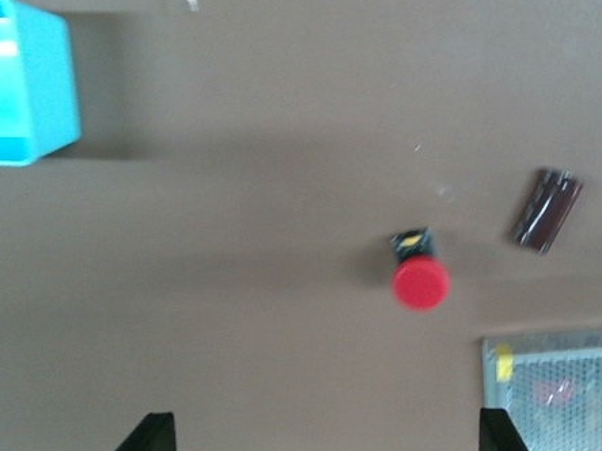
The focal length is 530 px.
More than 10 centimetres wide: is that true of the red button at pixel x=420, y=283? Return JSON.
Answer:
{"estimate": false}
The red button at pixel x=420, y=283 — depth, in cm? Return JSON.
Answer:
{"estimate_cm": 36}
